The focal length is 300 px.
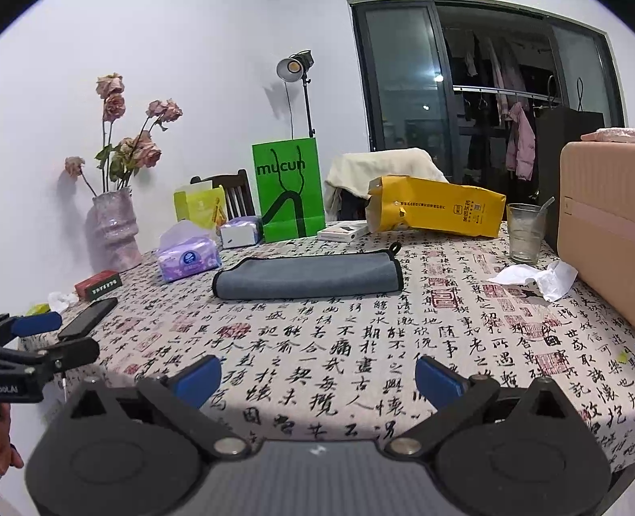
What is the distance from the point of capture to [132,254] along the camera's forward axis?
762 millimetres

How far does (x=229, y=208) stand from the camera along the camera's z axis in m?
1.313

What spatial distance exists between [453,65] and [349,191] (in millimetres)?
2528

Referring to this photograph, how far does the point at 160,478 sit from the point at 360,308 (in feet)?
1.183

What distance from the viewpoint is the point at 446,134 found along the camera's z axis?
1.972 meters

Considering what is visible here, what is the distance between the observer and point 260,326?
1.210 ft

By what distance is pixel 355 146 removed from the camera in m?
2.043

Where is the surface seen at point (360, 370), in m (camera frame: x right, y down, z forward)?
(0.041, 0.106, 0.266)

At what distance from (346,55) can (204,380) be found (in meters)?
2.380

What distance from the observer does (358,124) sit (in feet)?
6.600

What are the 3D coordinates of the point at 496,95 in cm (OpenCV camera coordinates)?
(191.2, -182.5, 245.9)

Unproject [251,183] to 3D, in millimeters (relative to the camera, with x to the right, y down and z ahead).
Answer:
(-374, -426, 1637)

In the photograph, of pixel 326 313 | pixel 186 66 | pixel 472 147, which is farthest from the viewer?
pixel 472 147

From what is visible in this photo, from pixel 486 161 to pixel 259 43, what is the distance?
267.9cm

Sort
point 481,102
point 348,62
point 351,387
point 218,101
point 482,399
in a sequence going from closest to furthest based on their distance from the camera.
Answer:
1. point 482,399
2. point 351,387
3. point 218,101
4. point 348,62
5. point 481,102

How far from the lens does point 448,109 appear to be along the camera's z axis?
1.873 metres

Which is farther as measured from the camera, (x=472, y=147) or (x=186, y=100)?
(x=472, y=147)

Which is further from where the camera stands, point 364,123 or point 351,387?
point 364,123

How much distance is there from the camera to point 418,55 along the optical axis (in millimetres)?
1819

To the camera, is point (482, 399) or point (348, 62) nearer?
point (482, 399)

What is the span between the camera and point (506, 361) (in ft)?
0.783

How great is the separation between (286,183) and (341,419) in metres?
0.654

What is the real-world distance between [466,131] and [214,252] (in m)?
3.301
